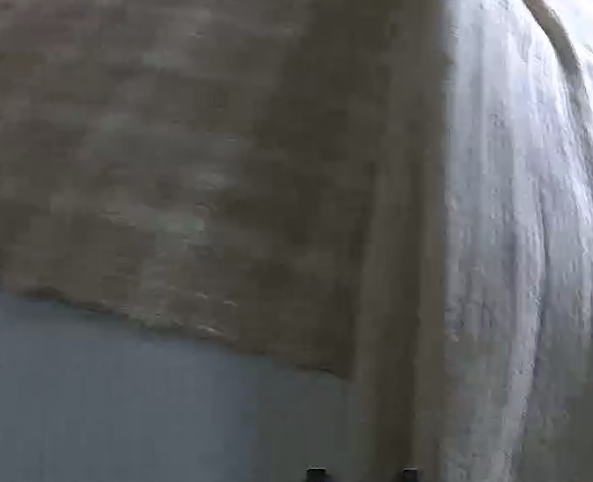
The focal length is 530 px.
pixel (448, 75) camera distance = 19 cm.
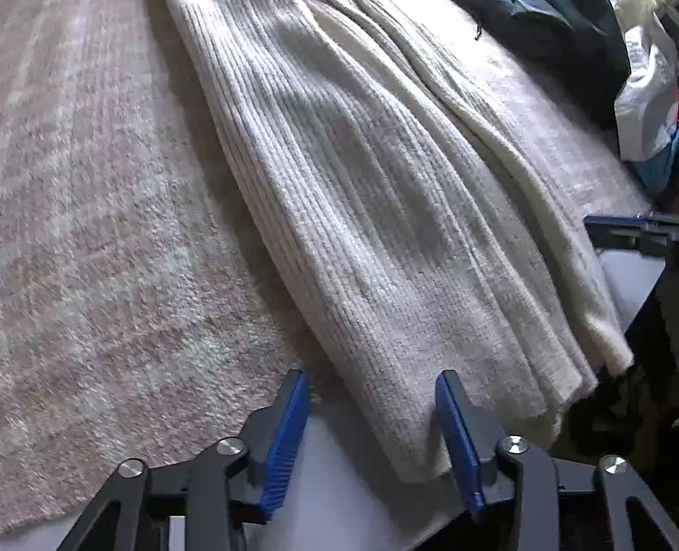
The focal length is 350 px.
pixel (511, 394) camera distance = 12 cm.
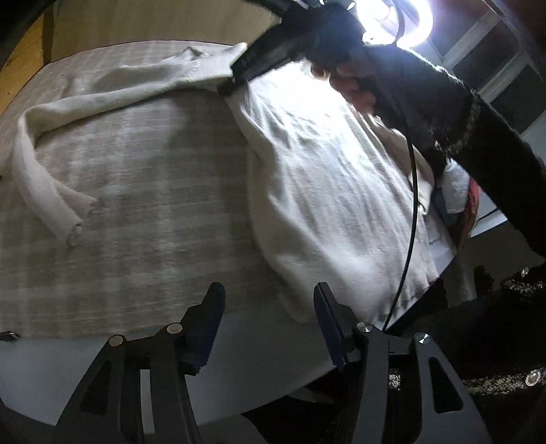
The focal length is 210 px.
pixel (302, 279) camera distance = 16 cm.
